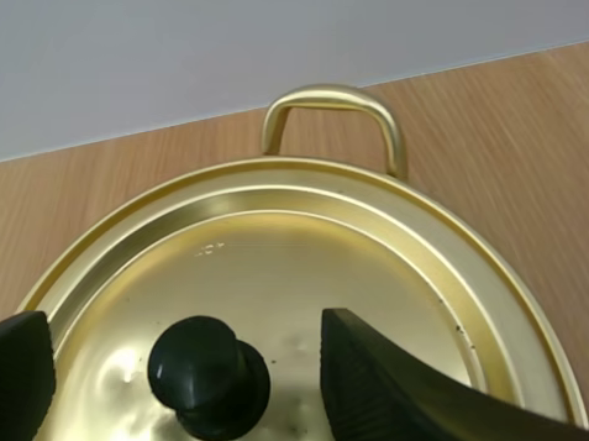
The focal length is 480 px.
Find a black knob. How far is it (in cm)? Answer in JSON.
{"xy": [208, 374], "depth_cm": 11.0}
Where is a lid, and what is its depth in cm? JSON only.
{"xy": [259, 242], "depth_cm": 16.5}
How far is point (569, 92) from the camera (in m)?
0.251
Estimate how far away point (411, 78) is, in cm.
28.7
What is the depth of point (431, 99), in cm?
27.3
